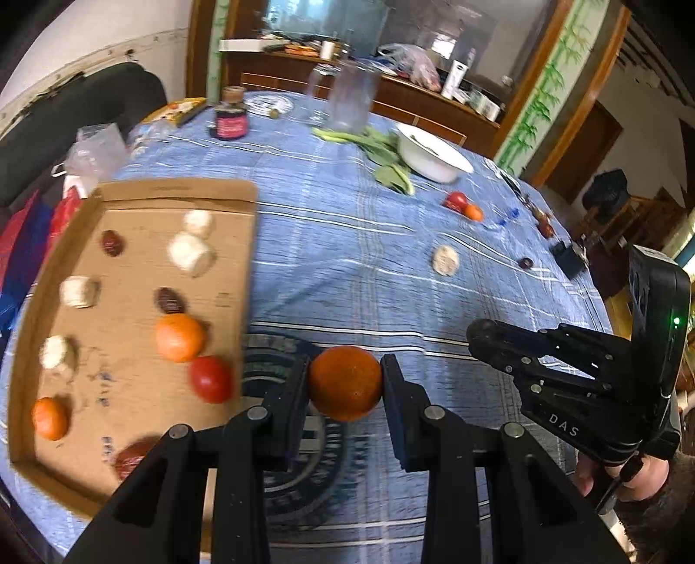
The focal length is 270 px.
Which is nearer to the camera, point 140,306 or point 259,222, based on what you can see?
point 140,306

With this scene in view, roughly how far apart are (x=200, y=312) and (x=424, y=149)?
0.36 meters

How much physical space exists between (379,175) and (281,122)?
0.23m

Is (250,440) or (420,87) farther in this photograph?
(420,87)

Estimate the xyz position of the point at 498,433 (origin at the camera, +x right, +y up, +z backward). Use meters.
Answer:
(0.048, -0.044, -0.065)

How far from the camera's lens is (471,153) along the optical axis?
57.3cm

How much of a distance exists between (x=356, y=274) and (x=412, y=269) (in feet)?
0.22

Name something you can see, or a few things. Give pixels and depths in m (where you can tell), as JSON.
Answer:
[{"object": "white bowl", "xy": [435, 152]}, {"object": "round orange", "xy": [345, 384], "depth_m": 0.101}, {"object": "open cardboard box", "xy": [243, 260]}]

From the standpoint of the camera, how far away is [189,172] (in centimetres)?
27.2

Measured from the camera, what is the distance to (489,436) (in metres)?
0.07

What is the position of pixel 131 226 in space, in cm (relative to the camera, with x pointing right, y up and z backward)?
(-22.8, 7.0, -20.9)

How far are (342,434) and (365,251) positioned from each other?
7.03 inches

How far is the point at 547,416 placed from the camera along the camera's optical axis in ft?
0.32

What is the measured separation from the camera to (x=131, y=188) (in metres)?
0.20

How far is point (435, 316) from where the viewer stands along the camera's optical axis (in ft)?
0.82

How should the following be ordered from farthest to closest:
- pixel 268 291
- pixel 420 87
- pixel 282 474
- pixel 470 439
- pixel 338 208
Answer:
pixel 420 87 → pixel 338 208 → pixel 268 291 → pixel 282 474 → pixel 470 439

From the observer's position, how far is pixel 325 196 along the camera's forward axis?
0.31 m

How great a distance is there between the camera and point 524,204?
19.85 inches
